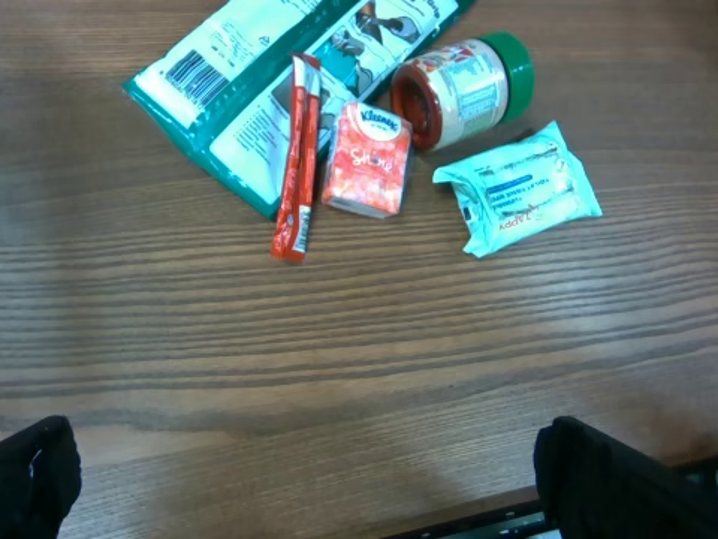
**Which way in the image should the green lid be dragged so it ends up nearer the green packet at x=211, y=90, right or left?**
Left.

**Could the gripper sweep through the whole left half of the photo and hit the green lid?**
No.

